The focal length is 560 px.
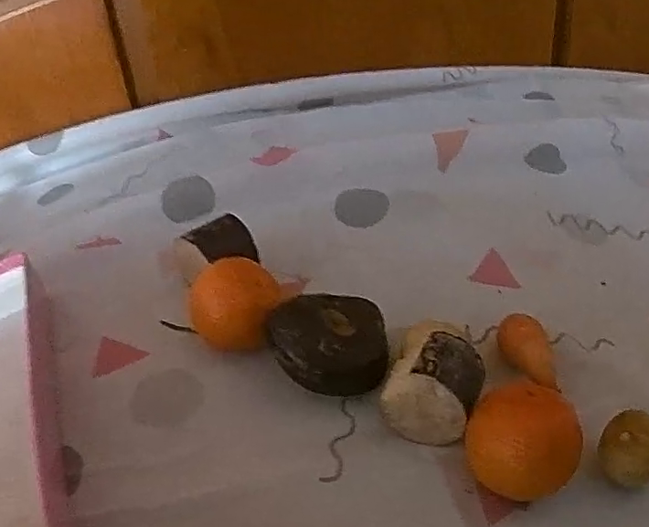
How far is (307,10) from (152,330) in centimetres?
31.5

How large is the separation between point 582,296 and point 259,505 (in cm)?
18.3

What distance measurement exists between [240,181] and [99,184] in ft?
0.409

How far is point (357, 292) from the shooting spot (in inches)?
10.34

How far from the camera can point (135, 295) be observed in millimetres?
269

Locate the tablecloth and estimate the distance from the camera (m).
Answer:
[604, 211], 0.318 m

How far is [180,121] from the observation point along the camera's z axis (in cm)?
43.6

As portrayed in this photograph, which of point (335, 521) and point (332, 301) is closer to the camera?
point (335, 521)

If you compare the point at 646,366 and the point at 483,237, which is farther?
the point at 483,237

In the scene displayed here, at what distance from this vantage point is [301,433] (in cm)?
19.5

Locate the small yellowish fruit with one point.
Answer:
(632,448)

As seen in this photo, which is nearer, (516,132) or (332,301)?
(332,301)

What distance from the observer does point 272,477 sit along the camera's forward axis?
17.9 cm

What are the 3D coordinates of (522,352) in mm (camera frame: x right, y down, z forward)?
(75, 31, 202)

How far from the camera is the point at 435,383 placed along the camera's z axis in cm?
17.4

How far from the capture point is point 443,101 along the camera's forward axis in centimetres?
44.4

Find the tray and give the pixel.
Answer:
[47,412]

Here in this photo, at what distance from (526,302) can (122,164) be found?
0.984 feet

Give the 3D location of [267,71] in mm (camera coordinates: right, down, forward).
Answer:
(-47, -166, 458)

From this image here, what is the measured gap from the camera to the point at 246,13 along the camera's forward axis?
42.8 centimetres
